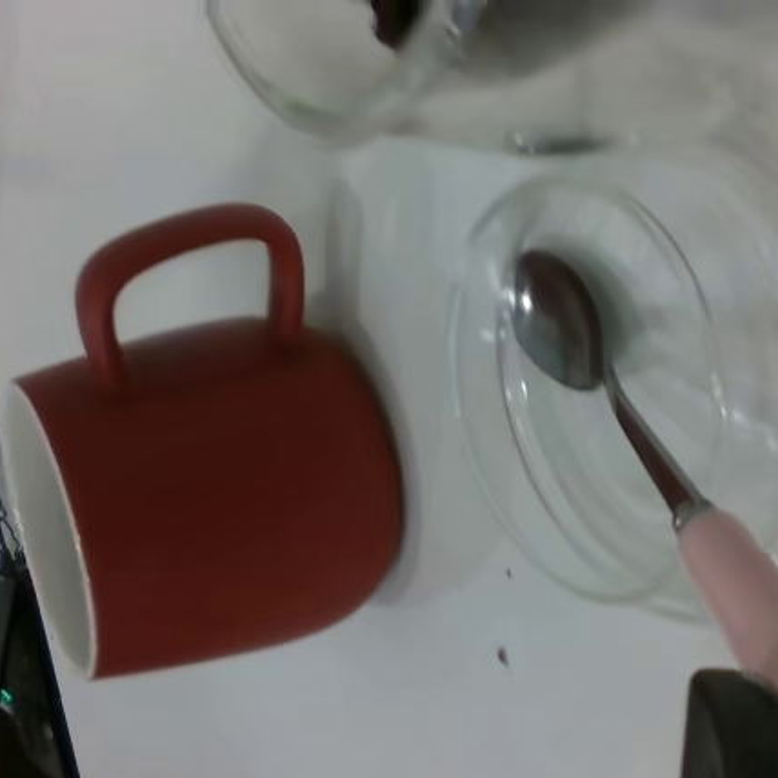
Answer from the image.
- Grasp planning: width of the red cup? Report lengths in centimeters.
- 10.5 cm
